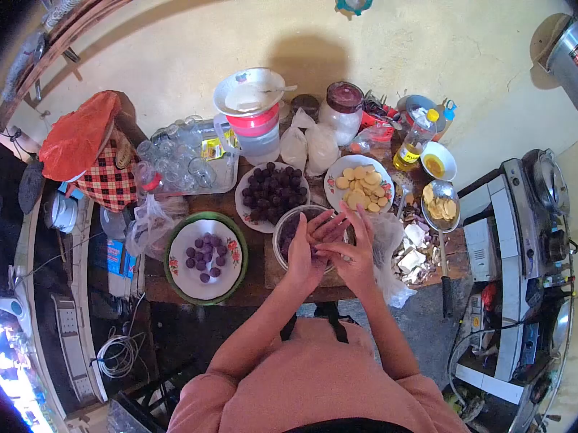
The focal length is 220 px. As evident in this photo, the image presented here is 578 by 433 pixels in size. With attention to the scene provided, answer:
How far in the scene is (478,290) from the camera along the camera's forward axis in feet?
3.994

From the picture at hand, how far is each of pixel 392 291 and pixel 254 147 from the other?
1.758ft

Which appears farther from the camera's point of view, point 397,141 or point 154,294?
point 397,141

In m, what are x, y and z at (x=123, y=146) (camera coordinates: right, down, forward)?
(-0.590, -0.246, 0.595)

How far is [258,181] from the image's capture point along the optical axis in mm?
630

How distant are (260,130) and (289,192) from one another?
0.189 m

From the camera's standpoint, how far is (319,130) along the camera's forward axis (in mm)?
569

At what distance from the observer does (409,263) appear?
557mm

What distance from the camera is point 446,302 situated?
1.248m

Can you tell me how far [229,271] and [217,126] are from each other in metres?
0.374

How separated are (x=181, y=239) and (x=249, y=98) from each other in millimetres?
413

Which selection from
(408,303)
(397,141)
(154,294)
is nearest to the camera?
(154,294)

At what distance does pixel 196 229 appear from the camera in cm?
58.3

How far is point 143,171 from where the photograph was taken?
0.597m

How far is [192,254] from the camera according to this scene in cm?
56.3

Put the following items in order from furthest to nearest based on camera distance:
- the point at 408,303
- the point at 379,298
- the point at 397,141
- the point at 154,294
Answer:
the point at 408,303 > the point at 397,141 > the point at 154,294 > the point at 379,298

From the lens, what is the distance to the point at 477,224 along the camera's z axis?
115.7 centimetres

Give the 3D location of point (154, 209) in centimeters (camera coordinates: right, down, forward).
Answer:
(-35.9, -1.9, 51.6)

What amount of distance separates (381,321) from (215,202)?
564 mm

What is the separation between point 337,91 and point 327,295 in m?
0.553

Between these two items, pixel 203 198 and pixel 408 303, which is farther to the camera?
pixel 408 303

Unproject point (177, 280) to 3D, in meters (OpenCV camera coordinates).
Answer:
(-0.308, 0.175, 0.541)
